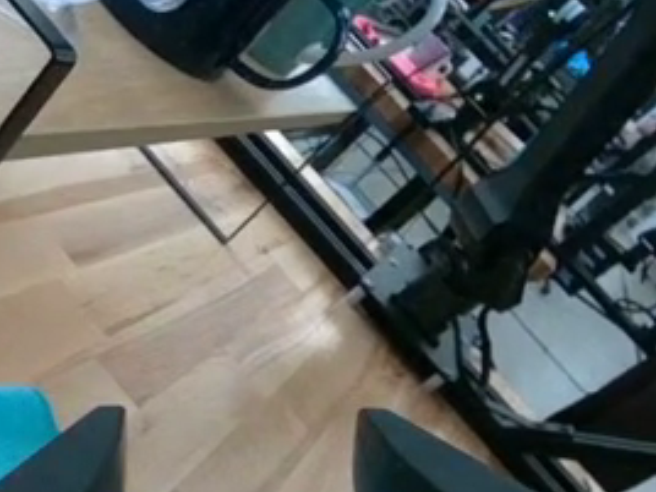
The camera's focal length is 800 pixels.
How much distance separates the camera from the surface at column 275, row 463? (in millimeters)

Around 488 millimeters.

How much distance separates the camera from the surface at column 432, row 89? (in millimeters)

Around 2158 millimeters.

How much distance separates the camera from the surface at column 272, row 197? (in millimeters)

Around 798 millimeters.

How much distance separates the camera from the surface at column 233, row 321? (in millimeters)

Around 577 millimeters.

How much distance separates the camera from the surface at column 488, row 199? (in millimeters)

Around 735 millimeters.

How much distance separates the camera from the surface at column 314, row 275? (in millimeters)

Around 747 millimeters.

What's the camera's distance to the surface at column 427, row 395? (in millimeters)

It's about 749 millimeters away.

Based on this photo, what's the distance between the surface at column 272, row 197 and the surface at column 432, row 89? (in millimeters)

Best guess: 1438 millimeters.

